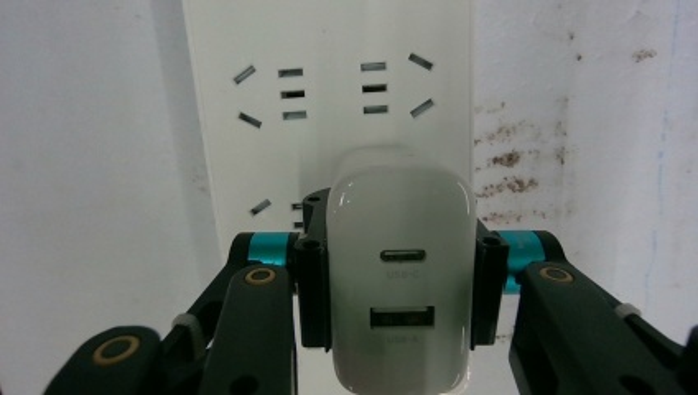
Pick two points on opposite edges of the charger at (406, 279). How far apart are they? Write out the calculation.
Real size ≈ 3.2 cm
Edge pixels: (330, 279), (473, 279)
Size in pixels = 473 - 330 = 143 px
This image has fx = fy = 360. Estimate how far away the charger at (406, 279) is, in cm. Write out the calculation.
Depth = focal length · real size / size in pixels = 360 · 3.2 / 143 = 8.1 cm
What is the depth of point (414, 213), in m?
0.075
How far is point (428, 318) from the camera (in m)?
0.080
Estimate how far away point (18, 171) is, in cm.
14.8
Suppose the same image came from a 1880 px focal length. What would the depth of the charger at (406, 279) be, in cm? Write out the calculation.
Depth = focal length · real size / size in pixels = 1880 · 3.2 / 143 = 42.1 cm
